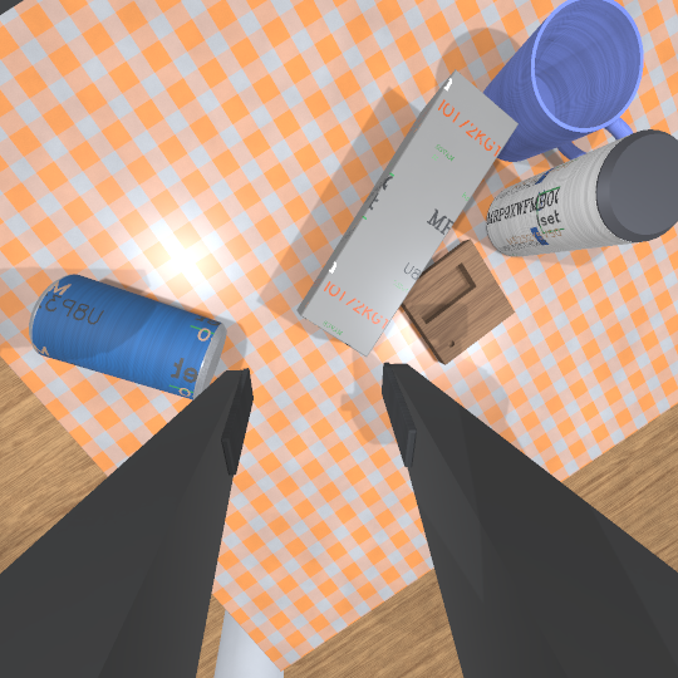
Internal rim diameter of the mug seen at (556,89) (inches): 3.2
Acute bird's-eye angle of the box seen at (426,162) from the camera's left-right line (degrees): 57
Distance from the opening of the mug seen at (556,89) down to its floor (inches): 2.8
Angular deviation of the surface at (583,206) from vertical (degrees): 0
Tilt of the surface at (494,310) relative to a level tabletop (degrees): 0
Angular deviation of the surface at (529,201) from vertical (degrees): 0
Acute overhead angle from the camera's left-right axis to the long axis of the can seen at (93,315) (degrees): 20
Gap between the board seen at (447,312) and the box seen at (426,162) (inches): 0.3
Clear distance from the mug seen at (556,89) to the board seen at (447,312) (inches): 3.1
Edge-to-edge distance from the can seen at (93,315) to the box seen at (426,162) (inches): 2.4
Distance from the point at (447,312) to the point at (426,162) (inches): 5.2
